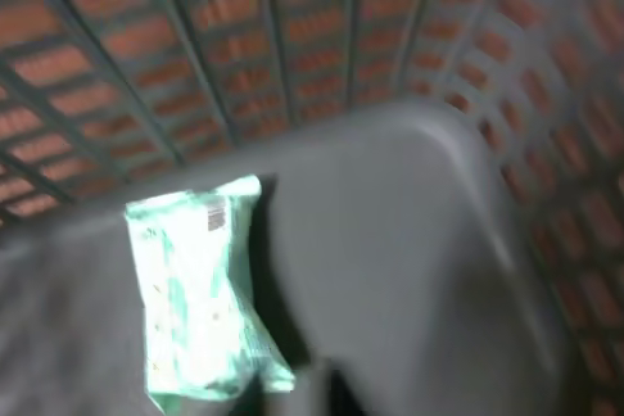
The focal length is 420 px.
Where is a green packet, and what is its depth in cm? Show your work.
Position in the image: (200, 295)
Edges: (187, 191), (223, 401)
Size in pixels = sqrt((223 - 187)^2 + (401 - 191)^2) = 213 px
Actual size ≈ 12.0 cm
Distance = focal length * actual size / size in pixels = 420 * 12.0 / 213 = 23.7 cm
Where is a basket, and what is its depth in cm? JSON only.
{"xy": [459, 77], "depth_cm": 22.8}
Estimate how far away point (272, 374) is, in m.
0.23
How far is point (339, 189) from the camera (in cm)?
25.8
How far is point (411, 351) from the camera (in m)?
0.23
